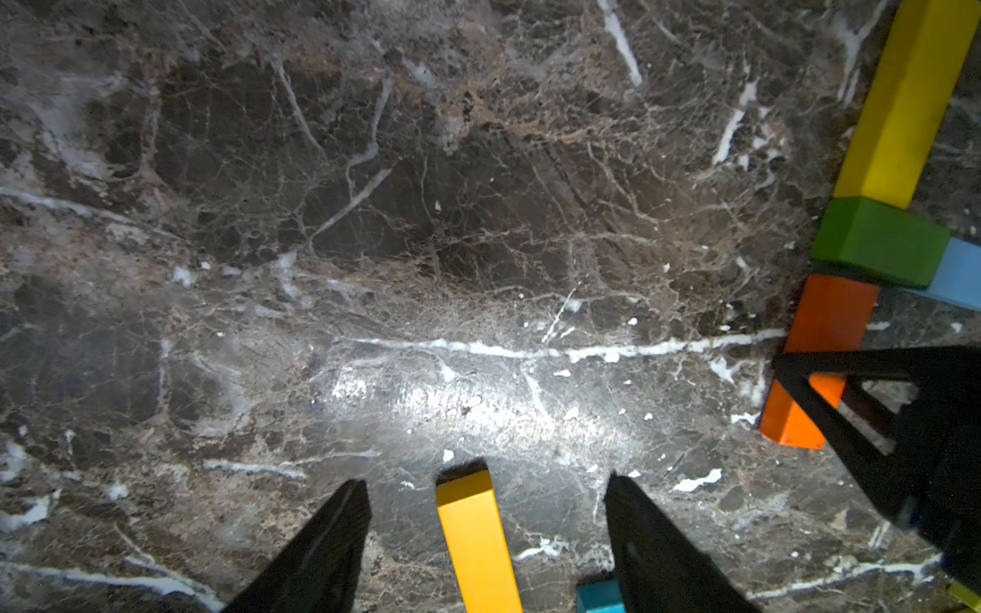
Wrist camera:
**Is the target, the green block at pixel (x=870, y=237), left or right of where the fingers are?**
Right.

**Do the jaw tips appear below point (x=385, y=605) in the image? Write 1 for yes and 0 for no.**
0.

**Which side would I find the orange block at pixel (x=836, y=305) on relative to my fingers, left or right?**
Right.

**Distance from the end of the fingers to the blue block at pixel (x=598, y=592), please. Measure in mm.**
Approximately 168 mm.

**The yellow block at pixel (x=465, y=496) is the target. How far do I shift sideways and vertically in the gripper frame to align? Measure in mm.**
9 mm left / 71 mm down.

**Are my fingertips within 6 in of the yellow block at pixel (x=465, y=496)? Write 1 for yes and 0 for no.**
1

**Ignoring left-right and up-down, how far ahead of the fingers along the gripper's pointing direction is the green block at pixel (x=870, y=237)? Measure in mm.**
Approximately 104 mm.

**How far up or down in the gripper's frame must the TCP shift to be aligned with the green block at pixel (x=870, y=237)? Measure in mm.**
36 mm up.

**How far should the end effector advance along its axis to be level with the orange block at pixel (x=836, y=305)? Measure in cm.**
Approximately 9.4 cm.

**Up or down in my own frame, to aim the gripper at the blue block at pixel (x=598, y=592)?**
Down.

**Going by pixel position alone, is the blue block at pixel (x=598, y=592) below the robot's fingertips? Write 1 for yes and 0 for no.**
1.

